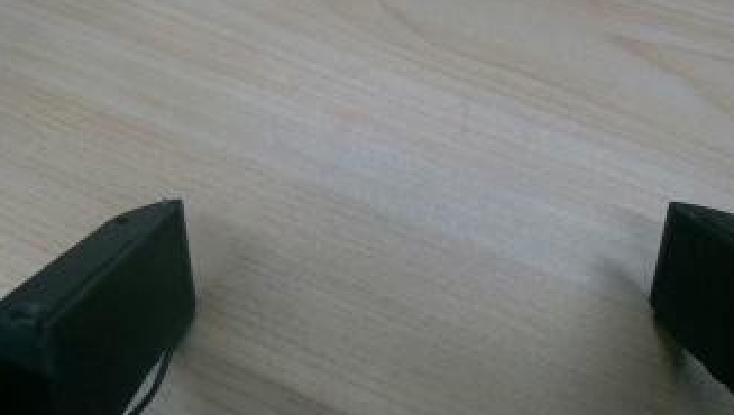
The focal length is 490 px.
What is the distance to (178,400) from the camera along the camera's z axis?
0.300ft

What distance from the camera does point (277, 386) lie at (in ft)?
0.303

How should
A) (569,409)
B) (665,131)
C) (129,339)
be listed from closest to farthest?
(129,339) → (569,409) → (665,131)

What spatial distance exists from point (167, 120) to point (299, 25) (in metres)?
0.042

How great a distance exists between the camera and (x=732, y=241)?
0.068 metres

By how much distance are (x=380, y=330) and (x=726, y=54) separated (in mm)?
115

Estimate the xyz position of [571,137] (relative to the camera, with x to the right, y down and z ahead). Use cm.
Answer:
(4.8, -1.7, 11.4)

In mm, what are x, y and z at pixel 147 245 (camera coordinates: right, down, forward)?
(-31, 5, 70)

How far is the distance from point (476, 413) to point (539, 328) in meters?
0.020

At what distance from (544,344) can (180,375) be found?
2.73 inches

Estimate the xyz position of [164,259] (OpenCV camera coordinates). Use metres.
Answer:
(-0.030, 0.008, 0.074)

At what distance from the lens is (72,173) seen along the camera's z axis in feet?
0.366

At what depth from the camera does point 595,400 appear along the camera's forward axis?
9.0 cm

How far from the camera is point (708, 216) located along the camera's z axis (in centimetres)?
7.4

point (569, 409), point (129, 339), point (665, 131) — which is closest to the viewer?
point (129, 339)

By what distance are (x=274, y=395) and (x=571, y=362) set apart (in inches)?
2.21

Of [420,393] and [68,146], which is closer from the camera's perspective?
[420,393]

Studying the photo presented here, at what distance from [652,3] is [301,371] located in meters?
0.132

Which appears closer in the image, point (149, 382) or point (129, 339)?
point (129, 339)

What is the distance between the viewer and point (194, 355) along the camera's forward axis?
0.311ft

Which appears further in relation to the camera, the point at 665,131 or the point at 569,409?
the point at 665,131

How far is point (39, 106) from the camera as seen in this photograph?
11.9cm

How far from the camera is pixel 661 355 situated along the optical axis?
0.093 m
